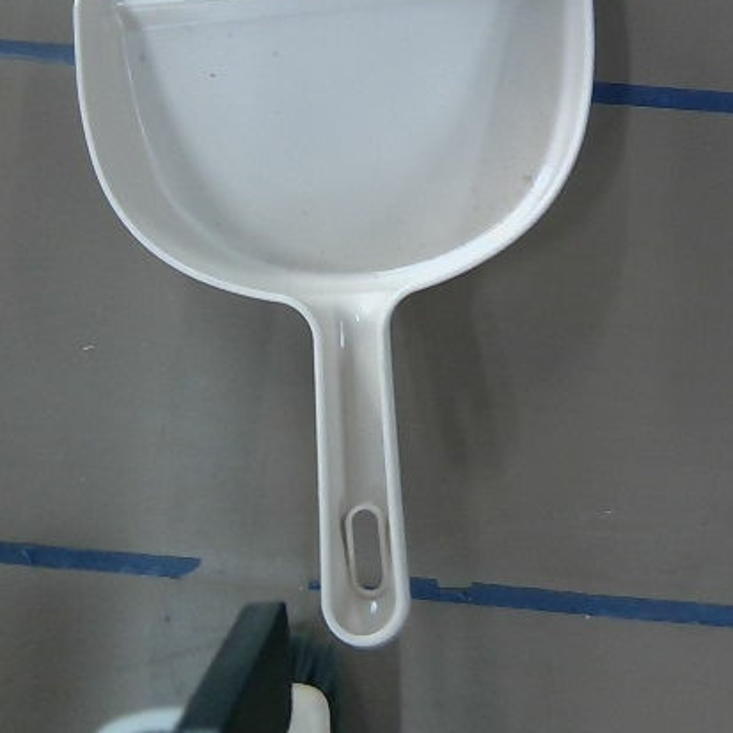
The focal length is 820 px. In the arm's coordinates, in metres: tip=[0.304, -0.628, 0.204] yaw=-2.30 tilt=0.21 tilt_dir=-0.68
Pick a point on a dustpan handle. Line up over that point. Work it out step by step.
Dustpan handle: at (359, 485)
Spot straight below the gripper: (508, 497)
Gap right in the image ≈ -0.059 m
Gap up in the image ≈ 0.013 m
Image right, in the arm's axes = (cos(yaw), sin(yaw)) = (cos(-2.30), sin(-2.30)) = (-0.666, -0.746)
Image up, in the arm's axes = (-sin(yaw), cos(yaw)) = (0.746, -0.666)
Move = gap right × image right + gap up × image up = -0.059 × (-0.666, -0.746) + 0.013 × (0.746, -0.666) = (0.049, 0.035) m
New position = tip + move = (0.304, -0.628) + (0.049, 0.035) = (0.353, -0.593) m
Length of the move = √(0.049² + 0.035²) = 0.060 m
Already lined up (within 0.02 m)? 0.060 ≥ 0.02, so no
